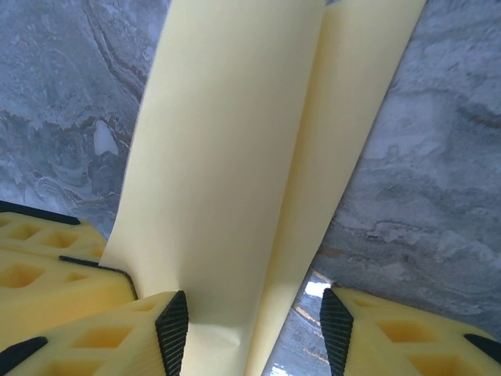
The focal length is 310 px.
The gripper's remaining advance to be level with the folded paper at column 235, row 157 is 2 centimeters.
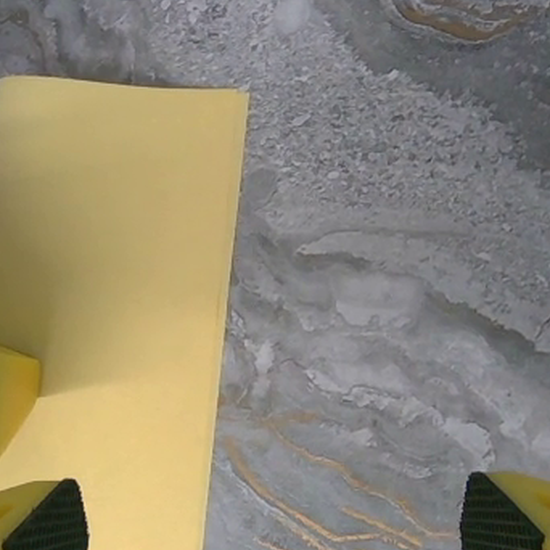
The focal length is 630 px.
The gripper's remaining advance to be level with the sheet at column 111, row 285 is 12 centimeters.
